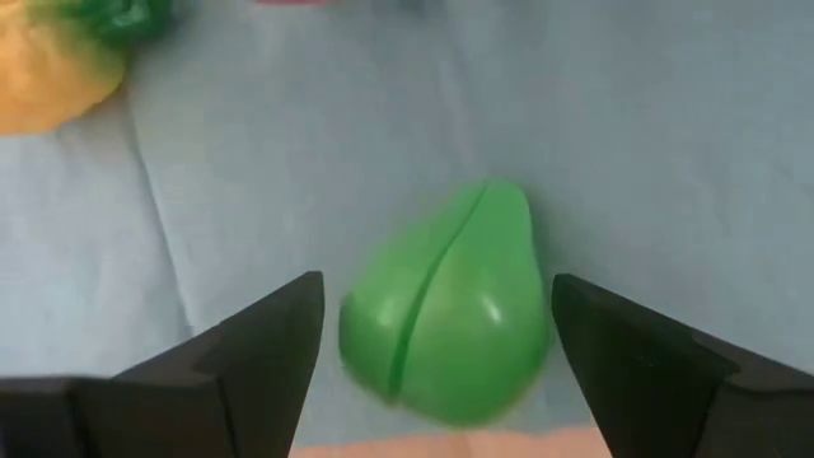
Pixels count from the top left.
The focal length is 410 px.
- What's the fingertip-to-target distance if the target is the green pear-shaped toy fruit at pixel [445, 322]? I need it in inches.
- About 0.7 in straight-line.
